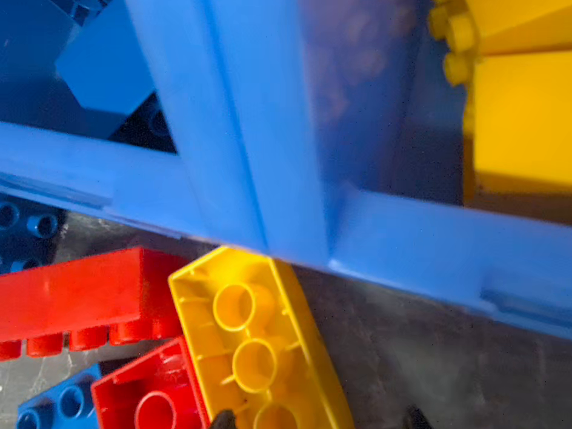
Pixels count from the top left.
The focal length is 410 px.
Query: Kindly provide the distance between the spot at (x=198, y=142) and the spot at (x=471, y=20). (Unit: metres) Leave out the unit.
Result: 0.076
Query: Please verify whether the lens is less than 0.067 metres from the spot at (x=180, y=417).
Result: No.
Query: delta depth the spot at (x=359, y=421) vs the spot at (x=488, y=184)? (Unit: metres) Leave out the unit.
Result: 0.029
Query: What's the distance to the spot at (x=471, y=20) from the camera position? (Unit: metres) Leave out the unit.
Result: 0.097
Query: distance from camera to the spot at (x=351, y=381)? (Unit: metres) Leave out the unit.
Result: 0.122
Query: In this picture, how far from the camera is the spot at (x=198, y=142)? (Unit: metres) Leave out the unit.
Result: 0.065
